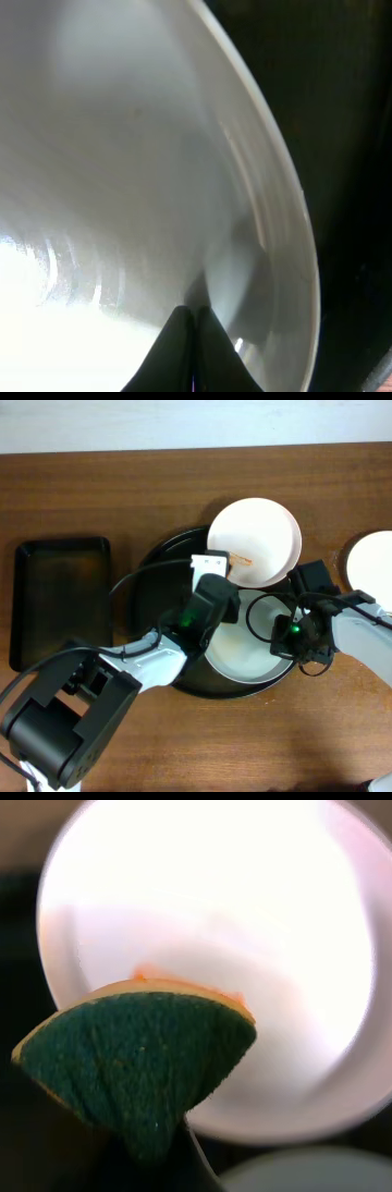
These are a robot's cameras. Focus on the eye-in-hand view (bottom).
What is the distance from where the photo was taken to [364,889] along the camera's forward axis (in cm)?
20.0

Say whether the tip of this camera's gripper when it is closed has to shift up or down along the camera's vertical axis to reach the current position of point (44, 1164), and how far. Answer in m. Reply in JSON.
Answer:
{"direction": "down", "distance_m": 0.029}

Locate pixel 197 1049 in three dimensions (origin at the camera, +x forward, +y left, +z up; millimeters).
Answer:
(78, 0, -12)

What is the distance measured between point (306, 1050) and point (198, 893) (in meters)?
0.10

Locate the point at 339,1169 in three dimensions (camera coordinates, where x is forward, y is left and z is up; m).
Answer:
(0.158, -0.060, -0.074)

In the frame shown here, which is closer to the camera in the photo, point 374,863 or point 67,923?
point 67,923

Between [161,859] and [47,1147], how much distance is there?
0.479ft

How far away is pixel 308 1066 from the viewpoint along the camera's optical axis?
17.4cm

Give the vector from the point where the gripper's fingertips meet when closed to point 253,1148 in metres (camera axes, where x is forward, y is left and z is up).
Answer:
(0.058, -0.037, -0.030)

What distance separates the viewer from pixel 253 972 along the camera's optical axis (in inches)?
7.58

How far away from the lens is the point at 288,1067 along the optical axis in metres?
0.17

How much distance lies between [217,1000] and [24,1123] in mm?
98

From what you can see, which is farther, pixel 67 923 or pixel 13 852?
pixel 13 852

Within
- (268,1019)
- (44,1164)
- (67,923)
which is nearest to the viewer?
(44,1164)

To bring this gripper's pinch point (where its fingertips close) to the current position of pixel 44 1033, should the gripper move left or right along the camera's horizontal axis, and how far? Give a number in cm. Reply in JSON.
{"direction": "left", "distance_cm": 2.1}

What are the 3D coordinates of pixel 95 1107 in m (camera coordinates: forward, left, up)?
(0.073, 0.021, -0.024)

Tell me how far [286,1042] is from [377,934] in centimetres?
7.6

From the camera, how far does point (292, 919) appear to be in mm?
199

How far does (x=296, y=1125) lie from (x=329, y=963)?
0.09 meters

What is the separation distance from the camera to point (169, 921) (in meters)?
0.19

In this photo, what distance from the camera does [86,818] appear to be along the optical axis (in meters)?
0.16

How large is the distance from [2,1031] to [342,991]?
0.544ft

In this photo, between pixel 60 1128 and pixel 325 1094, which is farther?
pixel 325 1094

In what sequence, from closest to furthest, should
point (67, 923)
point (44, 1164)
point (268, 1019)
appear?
point (44, 1164)
point (67, 923)
point (268, 1019)

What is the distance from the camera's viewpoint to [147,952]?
0.584 feet

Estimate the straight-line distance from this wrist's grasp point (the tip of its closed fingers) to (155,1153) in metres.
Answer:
0.03

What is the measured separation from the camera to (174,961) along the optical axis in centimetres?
18.3
